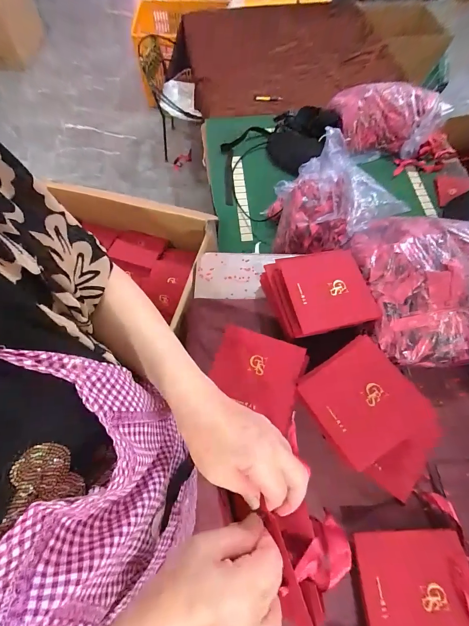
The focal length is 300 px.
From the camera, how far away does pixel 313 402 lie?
18.60 inches

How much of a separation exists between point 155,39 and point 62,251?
1895 millimetres

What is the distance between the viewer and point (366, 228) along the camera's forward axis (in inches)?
24.66

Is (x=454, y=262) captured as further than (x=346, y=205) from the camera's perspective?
No

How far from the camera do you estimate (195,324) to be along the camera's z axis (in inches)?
25.26

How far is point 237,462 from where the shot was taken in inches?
9.88

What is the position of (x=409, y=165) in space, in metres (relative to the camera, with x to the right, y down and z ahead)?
(0.659, -0.553, 1.142)

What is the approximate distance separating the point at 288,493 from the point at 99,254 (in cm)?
28.6

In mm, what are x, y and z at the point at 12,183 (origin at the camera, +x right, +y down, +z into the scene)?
(-152, -89, 208)

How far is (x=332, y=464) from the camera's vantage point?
49.7cm

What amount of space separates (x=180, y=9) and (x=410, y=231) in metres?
2.352

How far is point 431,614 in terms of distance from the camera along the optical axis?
0.389 metres

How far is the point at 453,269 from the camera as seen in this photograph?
0.498 metres

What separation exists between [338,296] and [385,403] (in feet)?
0.611

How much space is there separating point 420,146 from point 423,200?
19.7cm

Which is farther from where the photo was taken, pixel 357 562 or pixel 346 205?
pixel 346 205

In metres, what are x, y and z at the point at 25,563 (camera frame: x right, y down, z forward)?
(-0.118, 0.141, 0.172)

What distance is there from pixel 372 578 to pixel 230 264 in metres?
0.566

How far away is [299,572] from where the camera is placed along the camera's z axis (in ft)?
0.906

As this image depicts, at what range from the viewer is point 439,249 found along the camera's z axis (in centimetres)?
51.4

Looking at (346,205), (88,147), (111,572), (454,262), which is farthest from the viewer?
(88,147)

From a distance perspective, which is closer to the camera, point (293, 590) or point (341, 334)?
point (293, 590)

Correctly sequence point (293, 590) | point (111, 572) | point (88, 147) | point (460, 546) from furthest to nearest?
point (88, 147), point (460, 546), point (293, 590), point (111, 572)
